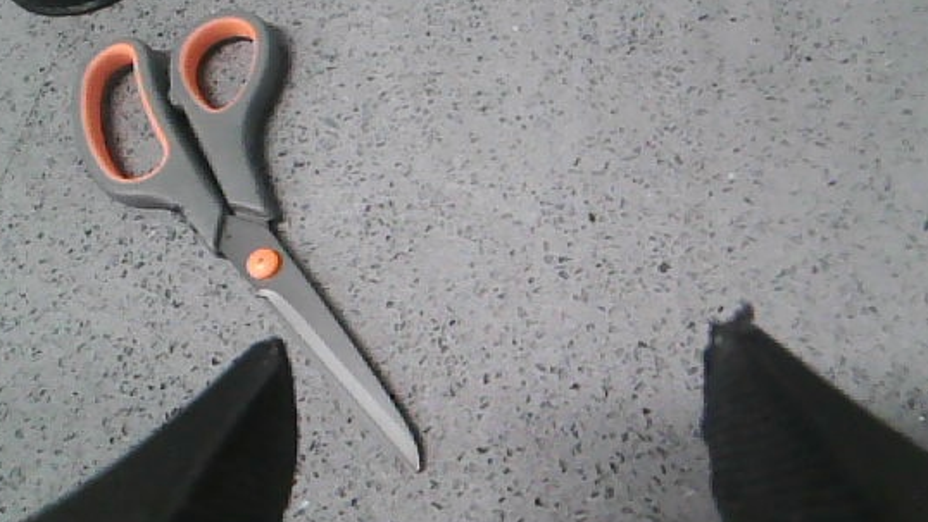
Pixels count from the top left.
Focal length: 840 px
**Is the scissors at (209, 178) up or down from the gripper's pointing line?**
down

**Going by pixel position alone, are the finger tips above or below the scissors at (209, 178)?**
below

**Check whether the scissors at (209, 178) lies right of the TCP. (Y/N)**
N

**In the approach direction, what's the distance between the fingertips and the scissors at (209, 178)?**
0.172m

